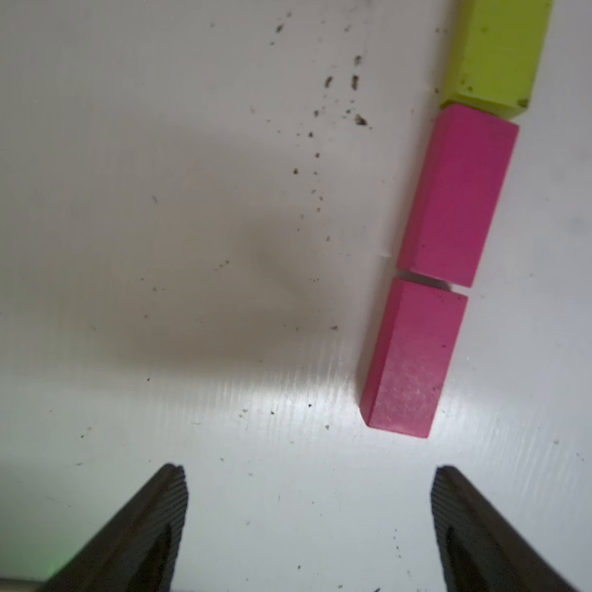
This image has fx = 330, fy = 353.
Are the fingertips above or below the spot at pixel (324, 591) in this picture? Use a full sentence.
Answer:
The fingertips appear above the spot at pixel (324, 591) in the picture.
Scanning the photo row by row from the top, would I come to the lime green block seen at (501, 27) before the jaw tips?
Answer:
Yes.
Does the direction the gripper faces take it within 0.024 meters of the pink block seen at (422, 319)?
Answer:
No.
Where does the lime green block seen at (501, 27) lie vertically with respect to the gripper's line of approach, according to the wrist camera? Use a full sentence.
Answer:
In the end effector frame, the vertical misalignment between the approach axis and the lime green block seen at (501, 27) is 0.115 meters up.
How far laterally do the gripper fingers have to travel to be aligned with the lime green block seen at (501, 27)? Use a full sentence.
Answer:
With respect to the gripper tips, the lateral displacement of the lime green block seen at (501, 27) is 0.068 meters to the right.
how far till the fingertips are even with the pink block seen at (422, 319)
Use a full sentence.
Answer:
Ignoring sideways offset, the pink block seen at (422, 319) is ahead of the fingertips along the tool axis by 0.053 meters.
